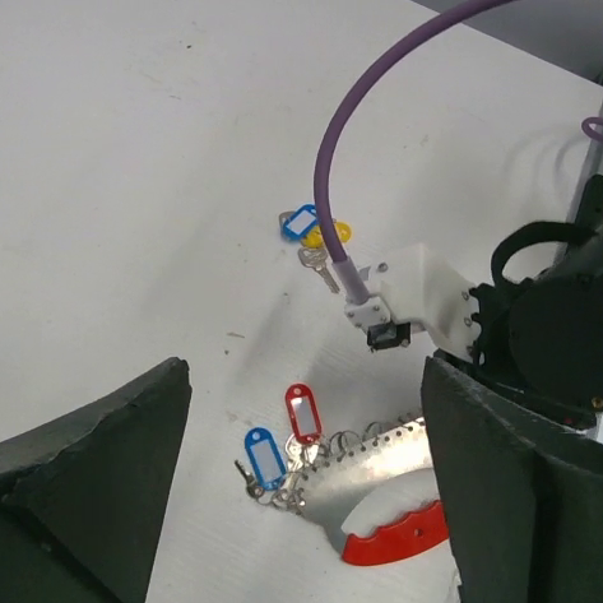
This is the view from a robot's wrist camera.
Without touching the camera, which way should the curved red plastic strip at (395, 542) be moved sideways so that it's centred horizontally in the frame? -> left
In comparison with the curved red plastic strip, is the blue tag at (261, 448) positioned left or right in the photo? -> left
Is it at most 30 inches in a straight line from the gripper's fingertips to the yellow-tagged key? Write 1 for yes and 0 for no. -> 1
To land on the curved red plastic strip, should the yellow-tagged key move up or down on screen? -> down
To bring the blue tag over to the curved red plastic strip, does the robot need to move it down or up in the image? -> down
